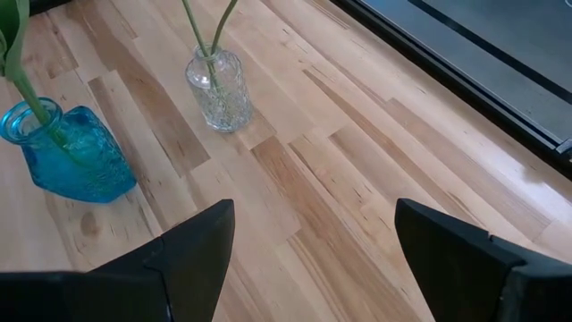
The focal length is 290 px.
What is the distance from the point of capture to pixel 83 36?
1.597ft

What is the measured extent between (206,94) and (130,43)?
26.0 centimetres

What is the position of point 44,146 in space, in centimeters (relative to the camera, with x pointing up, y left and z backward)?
(1.3, 21.3, -24.8)

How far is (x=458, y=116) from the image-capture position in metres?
0.382

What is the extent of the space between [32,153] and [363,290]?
12.86 inches

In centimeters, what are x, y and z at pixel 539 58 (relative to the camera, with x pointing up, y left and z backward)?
(59.4, -143.0, -166.1)

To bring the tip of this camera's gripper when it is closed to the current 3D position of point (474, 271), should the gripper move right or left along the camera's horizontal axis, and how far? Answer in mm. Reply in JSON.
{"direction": "right", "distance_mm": 32}

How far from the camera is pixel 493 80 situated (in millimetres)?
1594

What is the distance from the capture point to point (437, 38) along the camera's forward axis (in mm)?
1773

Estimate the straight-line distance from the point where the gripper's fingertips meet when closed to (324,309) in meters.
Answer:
0.214

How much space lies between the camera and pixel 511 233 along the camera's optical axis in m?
0.308

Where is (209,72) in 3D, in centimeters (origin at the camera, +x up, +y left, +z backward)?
(9.5, 8.7, -31.0)

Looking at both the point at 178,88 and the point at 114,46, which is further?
the point at 114,46

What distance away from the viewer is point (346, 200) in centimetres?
33.3

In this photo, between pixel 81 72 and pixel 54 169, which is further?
pixel 81 72

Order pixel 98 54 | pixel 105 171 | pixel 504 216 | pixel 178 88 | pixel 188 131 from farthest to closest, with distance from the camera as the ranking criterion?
pixel 98 54, pixel 178 88, pixel 188 131, pixel 504 216, pixel 105 171

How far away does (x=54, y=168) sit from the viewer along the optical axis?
0.843 feet

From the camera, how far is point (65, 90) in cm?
42.9

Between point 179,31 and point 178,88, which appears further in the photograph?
point 179,31

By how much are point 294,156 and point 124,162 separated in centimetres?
19.2

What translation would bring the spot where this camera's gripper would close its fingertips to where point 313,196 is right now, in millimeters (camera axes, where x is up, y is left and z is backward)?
(-21, -15, -227)

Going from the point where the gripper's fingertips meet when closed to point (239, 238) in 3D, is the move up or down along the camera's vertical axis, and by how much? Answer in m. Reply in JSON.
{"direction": "down", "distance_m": 0.065}

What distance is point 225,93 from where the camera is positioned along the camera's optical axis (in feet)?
1.068

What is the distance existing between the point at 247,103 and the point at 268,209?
137mm

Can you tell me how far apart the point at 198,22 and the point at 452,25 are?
188.3cm

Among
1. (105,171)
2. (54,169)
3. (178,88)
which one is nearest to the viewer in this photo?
(54,169)

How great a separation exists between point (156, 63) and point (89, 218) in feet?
0.811
